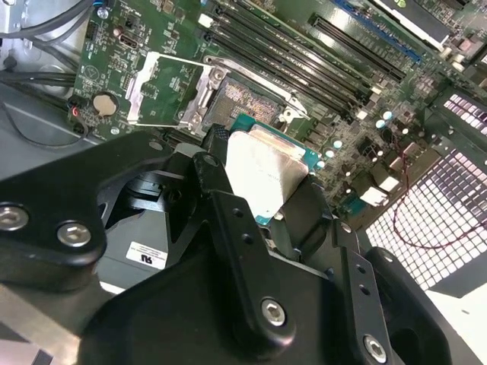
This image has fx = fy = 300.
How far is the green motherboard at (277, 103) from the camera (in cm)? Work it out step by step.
Actual span ≈ 31.0 cm
Edges: (87, 103), (431, 103)
Span in the image = 431 - 87 = 344 px
Depth = focal length * actual span / span in the image = 300 * 31.0 / 344 = 27.0 cm
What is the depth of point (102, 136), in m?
0.295
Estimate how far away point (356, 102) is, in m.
0.261
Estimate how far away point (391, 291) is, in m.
0.101
